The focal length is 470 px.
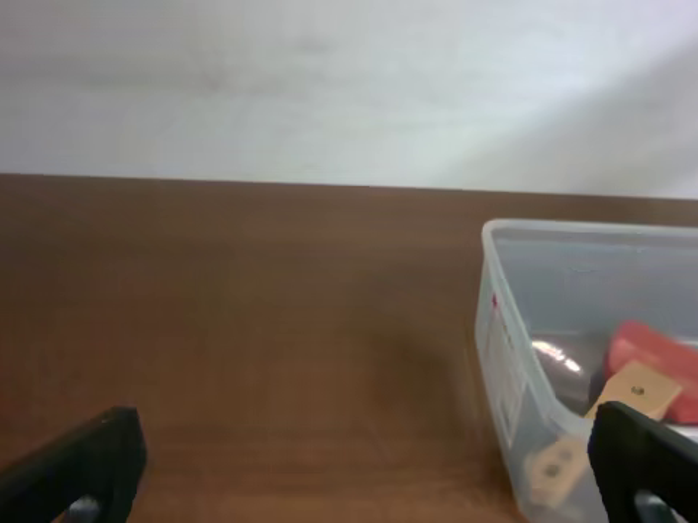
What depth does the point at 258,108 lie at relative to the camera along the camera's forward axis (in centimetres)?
57.5

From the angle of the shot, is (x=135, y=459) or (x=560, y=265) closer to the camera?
(x=135, y=459)

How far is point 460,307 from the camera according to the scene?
415mm

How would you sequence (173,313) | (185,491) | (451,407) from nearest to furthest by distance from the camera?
(185,491), (451,407), (173,313)

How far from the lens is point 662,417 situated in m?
0.29

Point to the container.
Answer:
(500, 334)

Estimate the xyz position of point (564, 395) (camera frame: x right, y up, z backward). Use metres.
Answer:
(0.155, -0.097, -0.331)

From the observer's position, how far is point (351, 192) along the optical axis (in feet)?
1.99

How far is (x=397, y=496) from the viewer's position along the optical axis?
268 mm

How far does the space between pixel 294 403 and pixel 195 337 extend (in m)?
0.11

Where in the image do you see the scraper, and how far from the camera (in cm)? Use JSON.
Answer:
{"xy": [675, 369], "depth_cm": 31.4}

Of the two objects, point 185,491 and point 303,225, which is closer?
point 185,491

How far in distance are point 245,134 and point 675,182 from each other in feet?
1.87

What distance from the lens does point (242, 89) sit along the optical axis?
0.56 meters

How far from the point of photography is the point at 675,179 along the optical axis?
0.61 metres

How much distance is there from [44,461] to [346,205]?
1.690 ft

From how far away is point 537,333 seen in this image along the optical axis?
38.3 centimetres

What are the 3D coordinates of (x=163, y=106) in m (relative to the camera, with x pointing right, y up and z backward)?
(-0.222, 0.186, -0.576)

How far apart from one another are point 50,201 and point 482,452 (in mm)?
547
